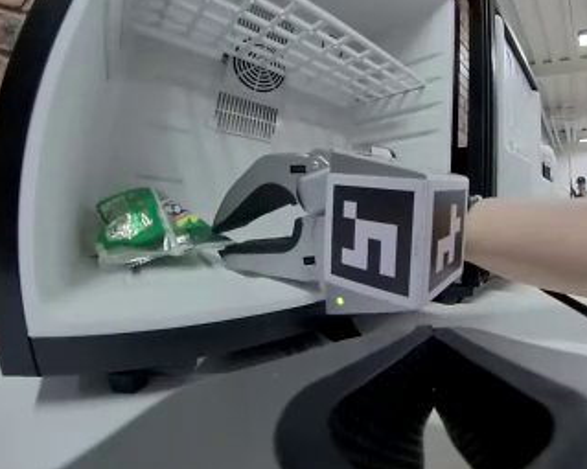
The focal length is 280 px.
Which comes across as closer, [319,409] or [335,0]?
[319,409]

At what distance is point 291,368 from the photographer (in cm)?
8.6

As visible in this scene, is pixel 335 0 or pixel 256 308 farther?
pixel 335 0

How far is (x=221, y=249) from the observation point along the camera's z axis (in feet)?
0.839

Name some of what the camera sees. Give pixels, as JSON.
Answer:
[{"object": "wire shelf", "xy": [275, 22]}, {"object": "small white fridge", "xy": [65, 94]}, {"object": "green snack bag", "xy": [144, 223]}]

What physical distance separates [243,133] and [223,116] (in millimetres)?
32

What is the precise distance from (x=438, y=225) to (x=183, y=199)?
0.292 m

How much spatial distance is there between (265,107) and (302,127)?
6.1 centimetres

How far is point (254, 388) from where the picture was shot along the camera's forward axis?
0.252 feet

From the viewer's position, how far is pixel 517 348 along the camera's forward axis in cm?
7.0

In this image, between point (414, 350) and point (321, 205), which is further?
point (321, 205)

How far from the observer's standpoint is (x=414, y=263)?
0.378 feet

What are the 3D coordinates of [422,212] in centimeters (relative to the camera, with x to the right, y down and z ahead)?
(5.3, -0.9, 10.9)

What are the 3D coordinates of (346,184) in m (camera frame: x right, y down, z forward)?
(0.025, -0.025, 0.138)

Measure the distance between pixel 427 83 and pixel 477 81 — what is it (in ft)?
0.243

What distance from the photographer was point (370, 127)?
416 mm

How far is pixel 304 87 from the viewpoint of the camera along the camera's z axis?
1.266 ft

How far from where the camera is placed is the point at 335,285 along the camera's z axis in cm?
16.1
